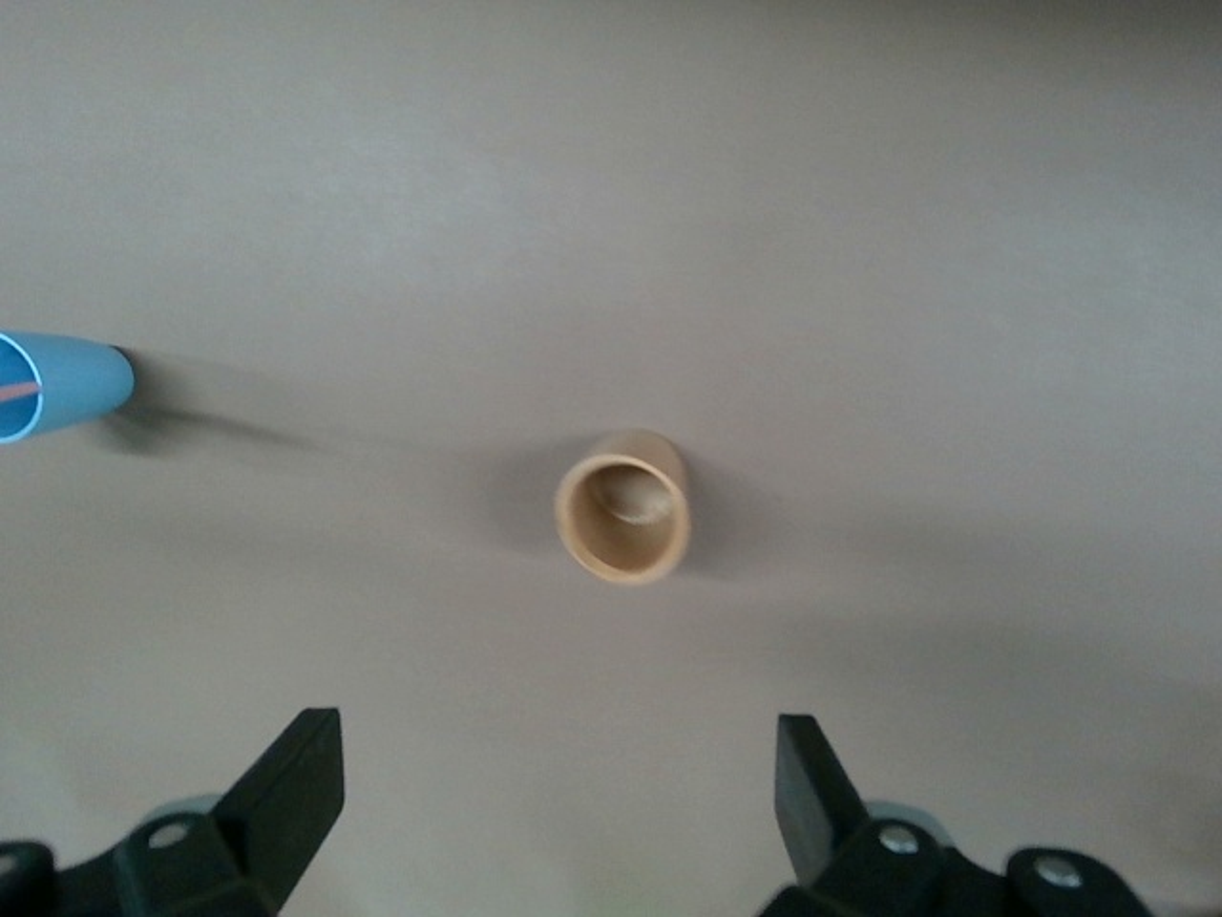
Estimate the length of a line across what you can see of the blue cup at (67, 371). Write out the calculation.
Physical span ≈ 6.8 cm
Edges: (67, 337), (67, 426)
Span in pixels = 426 - 337 = 89 px
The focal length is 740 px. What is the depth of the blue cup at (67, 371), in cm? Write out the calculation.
Distance = focal length × physical span / span in pixels = 740 × 6.8 / 89 = 56.5 cm
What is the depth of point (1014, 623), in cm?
57.7
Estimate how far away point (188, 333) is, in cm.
59.2
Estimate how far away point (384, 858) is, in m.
0.67
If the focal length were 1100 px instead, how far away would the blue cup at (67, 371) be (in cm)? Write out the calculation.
Distance = focal length × physical span / span in pixels = 1100 × 6.8 / 89 = 84.0 cm
